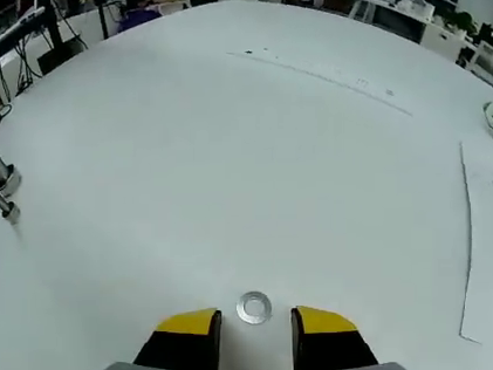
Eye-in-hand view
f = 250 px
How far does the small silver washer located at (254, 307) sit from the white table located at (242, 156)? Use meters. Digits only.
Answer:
0.121
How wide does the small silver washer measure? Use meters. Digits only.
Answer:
0.020
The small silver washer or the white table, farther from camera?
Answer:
white table
